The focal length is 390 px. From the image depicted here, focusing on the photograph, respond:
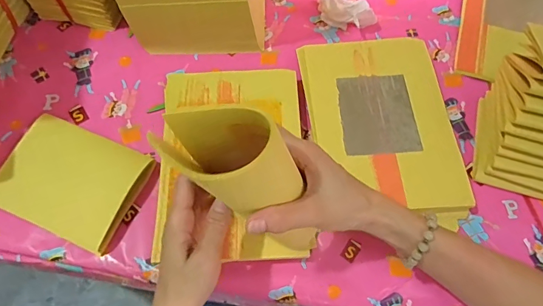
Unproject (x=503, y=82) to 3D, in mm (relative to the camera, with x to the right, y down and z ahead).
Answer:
(276, -84, 454)

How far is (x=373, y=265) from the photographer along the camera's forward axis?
422 millimetres

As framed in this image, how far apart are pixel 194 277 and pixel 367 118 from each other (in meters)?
0.266

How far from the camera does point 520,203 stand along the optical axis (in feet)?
1.437

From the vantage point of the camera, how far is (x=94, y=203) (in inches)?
17.78

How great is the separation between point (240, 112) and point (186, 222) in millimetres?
121

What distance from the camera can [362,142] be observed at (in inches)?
17.94

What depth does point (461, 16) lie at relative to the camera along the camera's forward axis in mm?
561

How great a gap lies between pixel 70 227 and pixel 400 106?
15.73 inches

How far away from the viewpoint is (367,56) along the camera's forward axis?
501mm

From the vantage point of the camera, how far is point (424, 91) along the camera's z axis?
1.563 feet

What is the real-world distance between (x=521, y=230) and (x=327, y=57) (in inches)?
11.77

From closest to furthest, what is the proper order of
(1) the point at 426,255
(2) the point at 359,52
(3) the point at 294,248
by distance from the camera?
(1) the point at 426,255
(3) the point at 294,248
(2) the point at 359,52

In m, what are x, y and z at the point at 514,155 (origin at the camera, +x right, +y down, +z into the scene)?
(0.263, 0.002, 0.418)

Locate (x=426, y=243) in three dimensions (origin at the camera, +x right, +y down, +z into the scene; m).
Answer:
(0.132, 0.076, 0.334)

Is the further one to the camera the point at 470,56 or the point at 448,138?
the point at 470,56

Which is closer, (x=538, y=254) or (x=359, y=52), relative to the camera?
(x=538, y=254)

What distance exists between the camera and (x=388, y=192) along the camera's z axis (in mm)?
421

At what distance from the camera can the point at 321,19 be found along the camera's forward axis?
565mm

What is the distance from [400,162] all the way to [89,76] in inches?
16.50

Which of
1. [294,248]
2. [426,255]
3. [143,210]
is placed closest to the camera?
[426,255]

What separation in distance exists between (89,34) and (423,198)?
499 millimetres

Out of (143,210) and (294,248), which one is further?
(143,210)
